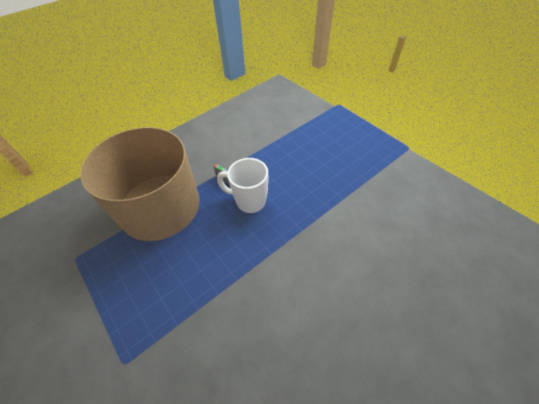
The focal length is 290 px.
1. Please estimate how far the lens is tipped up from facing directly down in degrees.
36
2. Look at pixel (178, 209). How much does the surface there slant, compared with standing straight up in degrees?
2
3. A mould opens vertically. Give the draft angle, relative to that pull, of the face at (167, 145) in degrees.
1
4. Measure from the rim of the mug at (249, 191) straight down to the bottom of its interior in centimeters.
7.9
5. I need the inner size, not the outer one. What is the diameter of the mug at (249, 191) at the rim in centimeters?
6.6
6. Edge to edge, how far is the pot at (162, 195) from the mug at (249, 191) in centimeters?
4.2
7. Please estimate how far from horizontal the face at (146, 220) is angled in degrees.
88
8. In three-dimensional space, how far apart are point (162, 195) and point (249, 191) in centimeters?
14.0
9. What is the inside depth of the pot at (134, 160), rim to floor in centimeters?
12.6
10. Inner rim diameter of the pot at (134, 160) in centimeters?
16.2
